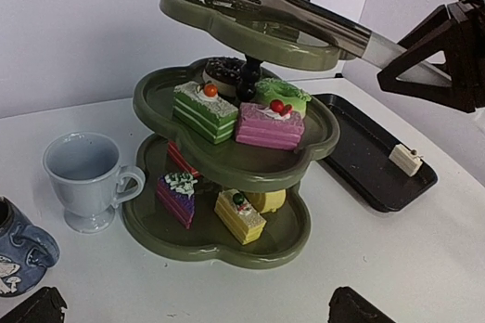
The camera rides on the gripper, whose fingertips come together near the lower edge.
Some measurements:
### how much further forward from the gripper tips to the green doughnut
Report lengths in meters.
0.291 meters

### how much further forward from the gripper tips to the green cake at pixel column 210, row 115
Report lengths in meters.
0.218 meters

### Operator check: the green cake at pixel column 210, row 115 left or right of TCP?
right

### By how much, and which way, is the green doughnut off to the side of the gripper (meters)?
0.087 meters right

